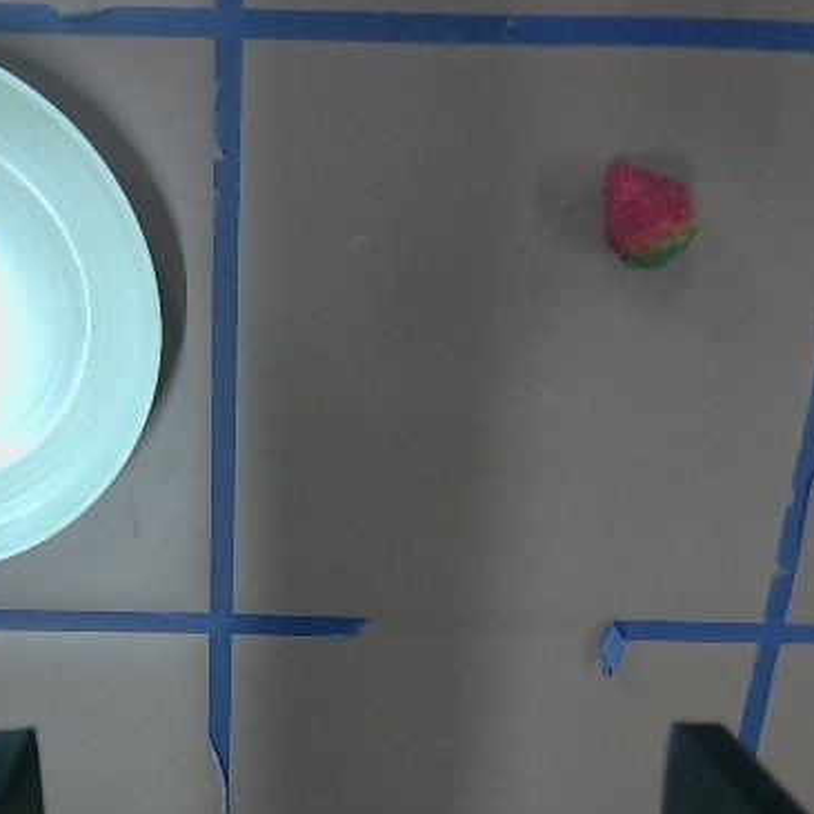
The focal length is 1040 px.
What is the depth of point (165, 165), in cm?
38.5
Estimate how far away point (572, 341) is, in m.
0.408
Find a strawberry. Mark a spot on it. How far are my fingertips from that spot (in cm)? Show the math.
Where the fingertips would meet: pixel (350, 752), depth ≈ 15.9 cm
Strawberry: pixel (650, 223), depth ≈ 36.7 cm
Forward = object depth − fingertip depth = 36.7 − 15.9 = 20.8 cm
Right of the fingertips ≈ 12.1 cm
Down from the fingertips ≈ -13.6 cm
Straight-line distance = √(forward² + right² + down²) = √(20.8² + 12.1² + (-13.6)²) = 27.6 cm
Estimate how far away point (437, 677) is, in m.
0.459
